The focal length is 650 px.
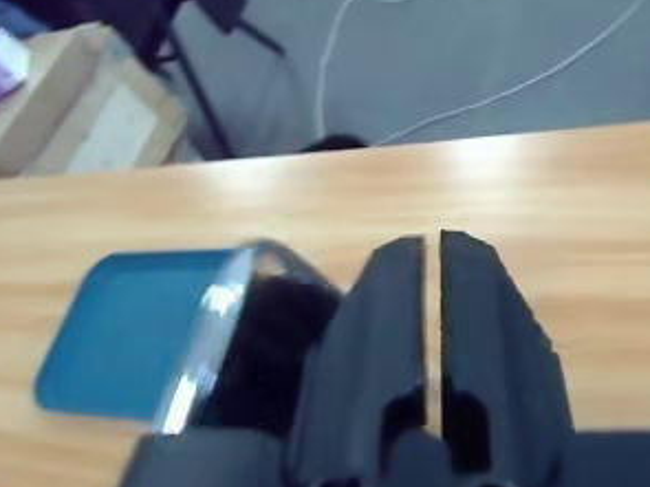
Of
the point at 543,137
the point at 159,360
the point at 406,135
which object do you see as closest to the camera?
the point at 543,137

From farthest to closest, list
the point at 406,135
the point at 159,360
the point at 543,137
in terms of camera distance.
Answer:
1. the point at 406,135
2. the point at 159,360
3. the point at 543,137

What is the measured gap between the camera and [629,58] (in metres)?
1.55

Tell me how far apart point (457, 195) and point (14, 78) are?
1046 mm

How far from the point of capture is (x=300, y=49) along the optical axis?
7.307 feet

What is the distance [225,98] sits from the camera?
89.47 inches

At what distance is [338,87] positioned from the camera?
2.02m

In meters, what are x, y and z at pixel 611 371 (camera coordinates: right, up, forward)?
(0.188, -0.084, 0.408)

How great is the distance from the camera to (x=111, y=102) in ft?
4.74

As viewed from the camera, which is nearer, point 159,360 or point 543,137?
point 543,137

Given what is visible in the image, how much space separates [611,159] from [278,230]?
0.31m

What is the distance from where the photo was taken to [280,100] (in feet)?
6.97

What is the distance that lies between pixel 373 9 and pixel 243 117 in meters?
0.55

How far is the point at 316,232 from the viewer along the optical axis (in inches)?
23.99

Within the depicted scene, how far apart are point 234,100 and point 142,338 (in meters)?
1.71

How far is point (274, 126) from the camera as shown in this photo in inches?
81.38

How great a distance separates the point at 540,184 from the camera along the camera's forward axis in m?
0.52

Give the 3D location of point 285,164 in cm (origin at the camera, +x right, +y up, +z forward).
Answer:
(-3.9, 8.1, 68.6)

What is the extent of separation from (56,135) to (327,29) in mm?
1148

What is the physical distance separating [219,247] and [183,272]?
0.134 ft

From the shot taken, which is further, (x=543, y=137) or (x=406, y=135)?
(x=406, y=135)

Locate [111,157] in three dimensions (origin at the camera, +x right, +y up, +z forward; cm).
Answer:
(-44.0, 17.7, 145.3)
